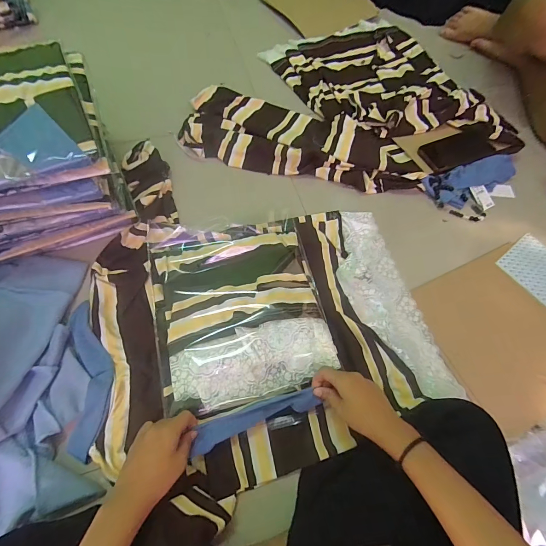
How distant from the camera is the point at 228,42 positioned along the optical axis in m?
0.842

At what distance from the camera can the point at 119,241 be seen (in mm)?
570

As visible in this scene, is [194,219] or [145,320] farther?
[194,219]

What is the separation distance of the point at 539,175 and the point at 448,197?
24.0 centimetres

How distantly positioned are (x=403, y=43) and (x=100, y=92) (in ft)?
2.514

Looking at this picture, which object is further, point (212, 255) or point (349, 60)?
point (349, 60)

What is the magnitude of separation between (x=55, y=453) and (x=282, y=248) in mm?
443

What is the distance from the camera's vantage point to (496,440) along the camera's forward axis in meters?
0.396

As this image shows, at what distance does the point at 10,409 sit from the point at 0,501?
0.334ft

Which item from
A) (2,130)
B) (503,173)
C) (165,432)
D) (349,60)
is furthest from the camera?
(349,60)

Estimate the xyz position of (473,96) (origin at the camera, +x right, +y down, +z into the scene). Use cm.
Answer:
(44.0, -38.7, 69.8)

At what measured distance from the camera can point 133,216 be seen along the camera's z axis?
555mm

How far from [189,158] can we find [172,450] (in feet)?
1.749

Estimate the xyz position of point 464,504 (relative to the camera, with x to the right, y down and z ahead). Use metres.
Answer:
(0.176, 0.213, 0.292)

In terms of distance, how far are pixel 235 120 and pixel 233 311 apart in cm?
44.7

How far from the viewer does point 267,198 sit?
64.3 centimetres

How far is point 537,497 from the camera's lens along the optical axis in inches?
17.56

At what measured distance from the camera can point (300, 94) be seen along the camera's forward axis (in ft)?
2.483

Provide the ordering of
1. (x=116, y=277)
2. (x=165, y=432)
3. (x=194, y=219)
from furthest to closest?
1. (x=194, y=219)
2. (x=116, y=277)
3. (x=165, y=432)

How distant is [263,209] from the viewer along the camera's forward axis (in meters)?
0.632

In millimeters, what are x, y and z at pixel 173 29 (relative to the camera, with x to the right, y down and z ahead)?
(-267, -651, 853)

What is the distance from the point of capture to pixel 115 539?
291 mm

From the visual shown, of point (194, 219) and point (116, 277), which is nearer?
point (116, 277)
